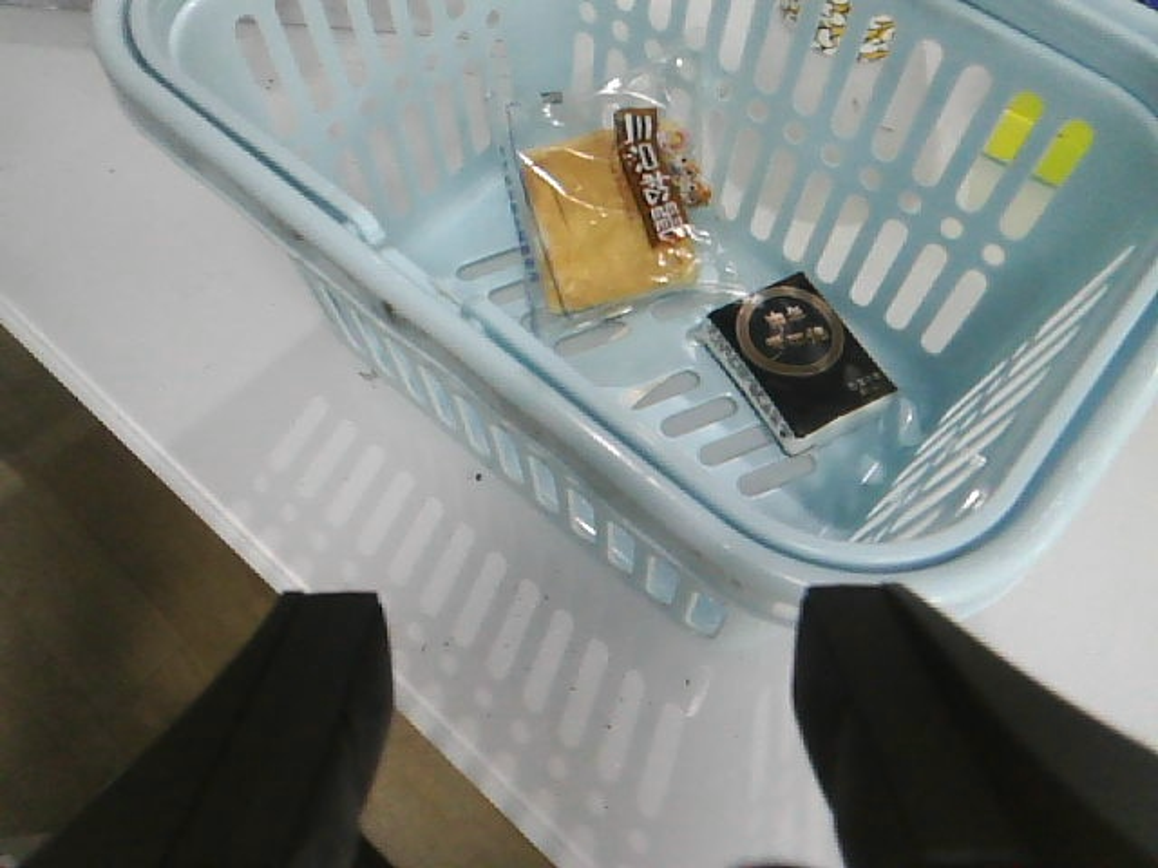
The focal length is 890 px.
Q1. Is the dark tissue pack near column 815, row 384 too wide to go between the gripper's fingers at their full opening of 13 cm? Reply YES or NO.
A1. NO.

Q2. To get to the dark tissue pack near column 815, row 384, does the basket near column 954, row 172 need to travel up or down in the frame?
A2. Down.

